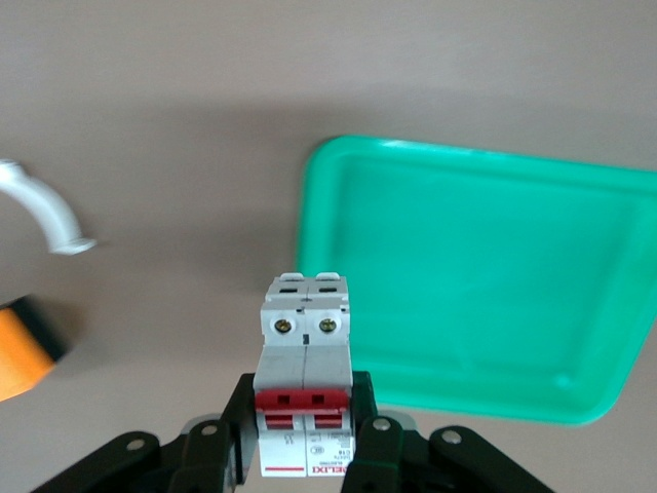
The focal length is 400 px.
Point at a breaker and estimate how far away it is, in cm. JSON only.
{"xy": [302, 382], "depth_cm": 14.5}
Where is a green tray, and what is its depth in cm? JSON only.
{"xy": [500, 271], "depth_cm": 38.2}
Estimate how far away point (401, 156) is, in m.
0.333
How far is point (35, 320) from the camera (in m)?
0.417
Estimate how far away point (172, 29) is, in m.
0.318
